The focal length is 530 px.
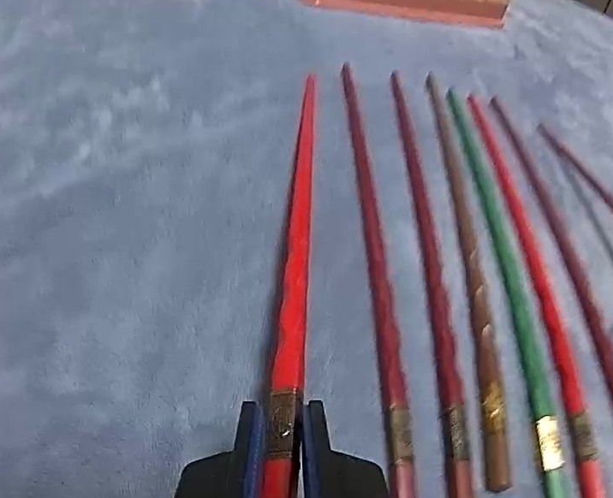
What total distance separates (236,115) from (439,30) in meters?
0.205

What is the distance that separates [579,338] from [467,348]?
6.0 cm

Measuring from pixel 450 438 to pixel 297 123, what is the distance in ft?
0.529

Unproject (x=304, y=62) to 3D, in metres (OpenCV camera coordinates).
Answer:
(-0.001, -0.108, 0.290)

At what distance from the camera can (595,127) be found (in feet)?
1.069

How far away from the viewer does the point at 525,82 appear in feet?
1.123

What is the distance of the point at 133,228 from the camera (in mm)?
194

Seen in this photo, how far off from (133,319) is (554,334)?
16.5 cm

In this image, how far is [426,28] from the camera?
361mm

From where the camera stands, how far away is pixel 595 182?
11.01 inches

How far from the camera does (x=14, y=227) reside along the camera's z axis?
183 millimetres

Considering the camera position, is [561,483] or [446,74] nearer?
[561,483]

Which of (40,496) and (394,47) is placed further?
(394,47)

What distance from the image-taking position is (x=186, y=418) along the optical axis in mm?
153

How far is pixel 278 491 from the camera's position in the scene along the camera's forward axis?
11.2 cm

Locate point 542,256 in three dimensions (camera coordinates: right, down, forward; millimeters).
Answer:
(112, 2, 232)

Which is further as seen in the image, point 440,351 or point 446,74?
point 446,74
